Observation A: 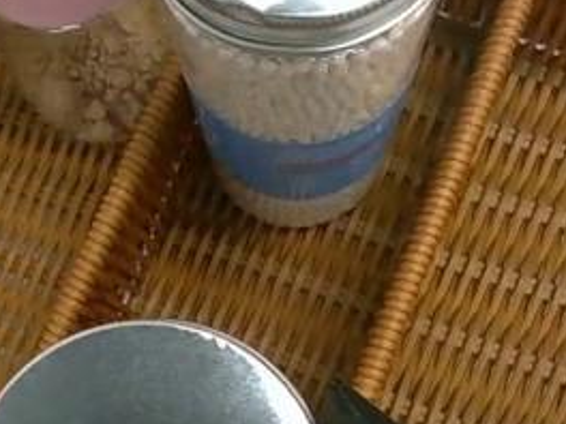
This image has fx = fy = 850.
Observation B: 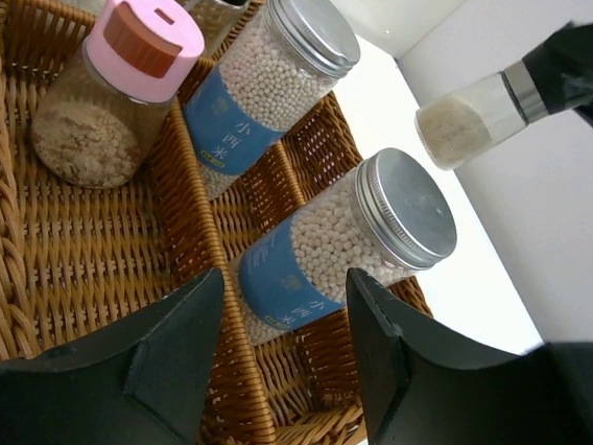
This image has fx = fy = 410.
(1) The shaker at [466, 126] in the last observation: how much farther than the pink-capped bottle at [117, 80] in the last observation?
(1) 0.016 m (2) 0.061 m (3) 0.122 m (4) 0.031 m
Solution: 3
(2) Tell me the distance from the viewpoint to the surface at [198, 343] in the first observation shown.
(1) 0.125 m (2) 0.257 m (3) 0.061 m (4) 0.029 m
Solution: 1
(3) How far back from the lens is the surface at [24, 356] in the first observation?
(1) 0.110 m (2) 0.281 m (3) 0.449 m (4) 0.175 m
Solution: 2
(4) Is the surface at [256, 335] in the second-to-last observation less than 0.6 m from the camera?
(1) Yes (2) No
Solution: 1
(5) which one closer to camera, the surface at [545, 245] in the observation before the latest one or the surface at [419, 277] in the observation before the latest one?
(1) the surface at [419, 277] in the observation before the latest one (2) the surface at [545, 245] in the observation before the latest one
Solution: 1
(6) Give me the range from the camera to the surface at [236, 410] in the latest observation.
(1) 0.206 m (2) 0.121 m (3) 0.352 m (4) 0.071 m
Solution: 1
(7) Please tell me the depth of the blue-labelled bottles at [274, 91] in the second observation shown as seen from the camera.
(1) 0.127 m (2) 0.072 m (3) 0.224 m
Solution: 3
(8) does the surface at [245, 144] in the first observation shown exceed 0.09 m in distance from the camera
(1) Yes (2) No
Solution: 1
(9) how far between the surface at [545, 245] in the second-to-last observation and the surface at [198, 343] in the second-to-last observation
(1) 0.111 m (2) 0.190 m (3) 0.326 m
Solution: 2
